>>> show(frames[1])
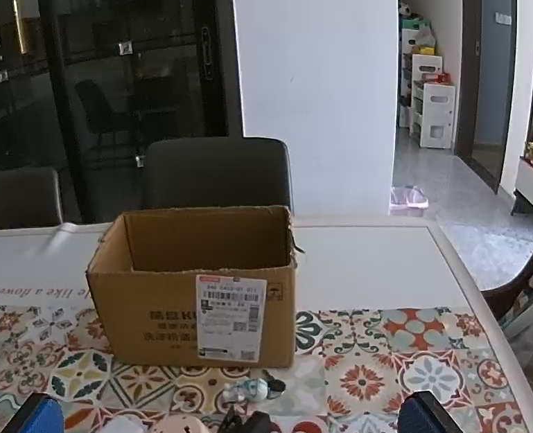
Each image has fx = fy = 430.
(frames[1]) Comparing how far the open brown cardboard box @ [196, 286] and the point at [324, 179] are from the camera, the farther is the point at [324, 179].
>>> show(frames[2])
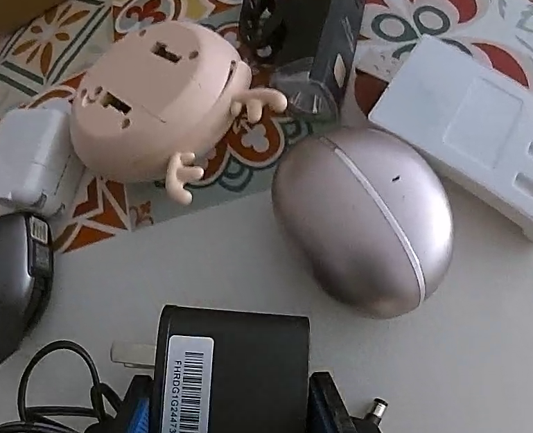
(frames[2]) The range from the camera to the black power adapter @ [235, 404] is 10 centimetres.
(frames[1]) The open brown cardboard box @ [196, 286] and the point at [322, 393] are 19 centimetres apart.
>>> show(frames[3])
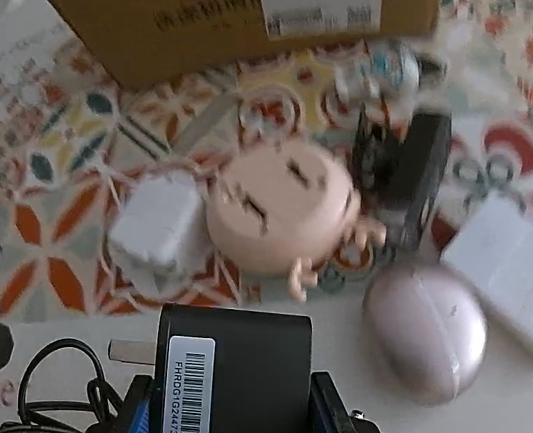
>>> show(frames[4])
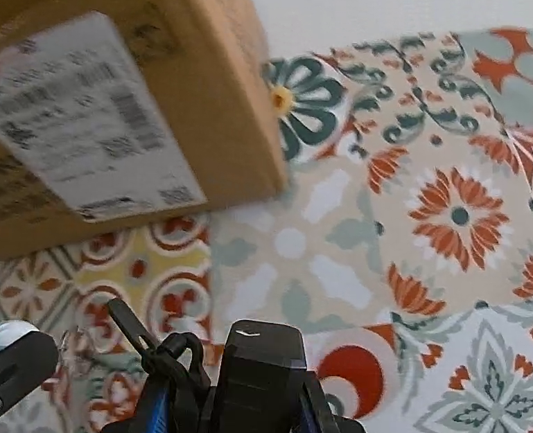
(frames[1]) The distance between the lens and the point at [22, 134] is 175 centimetres.
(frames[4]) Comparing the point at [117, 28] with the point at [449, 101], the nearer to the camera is the point at [117, 28].
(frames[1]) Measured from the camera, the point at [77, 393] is 45 centimetres away.
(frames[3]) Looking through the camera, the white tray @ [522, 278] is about 16 centimetres away.
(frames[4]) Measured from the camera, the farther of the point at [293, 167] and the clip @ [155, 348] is the point at [293, 167].
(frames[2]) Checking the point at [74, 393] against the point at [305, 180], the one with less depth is the point at [305, 180].
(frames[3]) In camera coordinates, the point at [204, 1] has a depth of 23 centimetres.
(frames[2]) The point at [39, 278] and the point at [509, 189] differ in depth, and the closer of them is the point at [509, 189].
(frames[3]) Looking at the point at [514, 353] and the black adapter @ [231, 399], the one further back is the point at [514, 353].
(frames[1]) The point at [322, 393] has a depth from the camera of 46 centimetres.
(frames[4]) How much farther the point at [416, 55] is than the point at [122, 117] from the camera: 10 centimetres.
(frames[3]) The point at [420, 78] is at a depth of 24 centimetres.
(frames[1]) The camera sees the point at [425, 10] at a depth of 372 centimetres.
